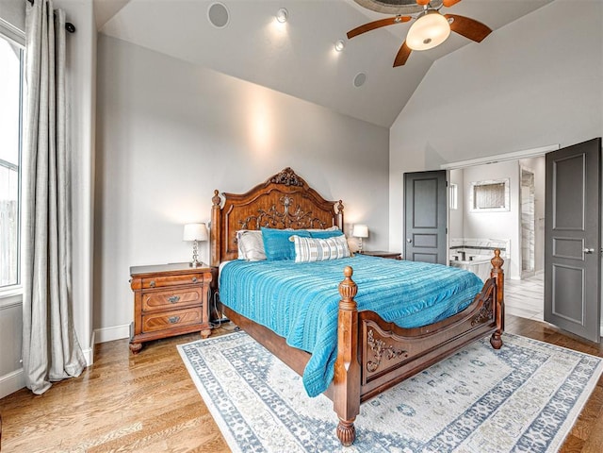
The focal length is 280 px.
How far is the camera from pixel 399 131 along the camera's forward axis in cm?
557

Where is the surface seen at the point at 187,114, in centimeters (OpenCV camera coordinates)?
(-142, -140, 352)

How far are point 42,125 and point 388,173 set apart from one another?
5.19 m

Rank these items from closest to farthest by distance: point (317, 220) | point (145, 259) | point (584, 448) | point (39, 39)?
point (584, 448)
point (39, 39)
point (145, 259)
point (317, 220)

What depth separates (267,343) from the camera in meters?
2.37

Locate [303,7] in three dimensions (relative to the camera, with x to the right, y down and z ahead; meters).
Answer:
(0.03, -2.58, 3.32)

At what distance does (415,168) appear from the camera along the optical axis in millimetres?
5320

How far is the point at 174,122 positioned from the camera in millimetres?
3434

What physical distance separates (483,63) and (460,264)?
3575 millimetres

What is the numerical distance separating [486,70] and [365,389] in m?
4.88

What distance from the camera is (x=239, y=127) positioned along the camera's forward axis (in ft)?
12.8

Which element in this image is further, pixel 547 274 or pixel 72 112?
pixel 547 274

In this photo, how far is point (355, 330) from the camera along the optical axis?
1.60 meters

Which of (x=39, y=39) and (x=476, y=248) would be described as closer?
(x=39, y=39)

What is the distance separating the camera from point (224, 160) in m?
3.78

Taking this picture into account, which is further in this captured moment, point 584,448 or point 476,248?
point 476,248

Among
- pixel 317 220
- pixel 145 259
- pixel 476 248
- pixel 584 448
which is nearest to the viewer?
pixel 584 448

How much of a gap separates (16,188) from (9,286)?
779mm

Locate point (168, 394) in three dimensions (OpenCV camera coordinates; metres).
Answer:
(-0.98, 1.23, 2.06)

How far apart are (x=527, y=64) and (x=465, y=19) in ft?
7.96

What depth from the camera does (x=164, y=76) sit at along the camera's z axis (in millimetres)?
3377

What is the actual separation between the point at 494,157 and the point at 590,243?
1.71m

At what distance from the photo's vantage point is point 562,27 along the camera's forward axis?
139 inches
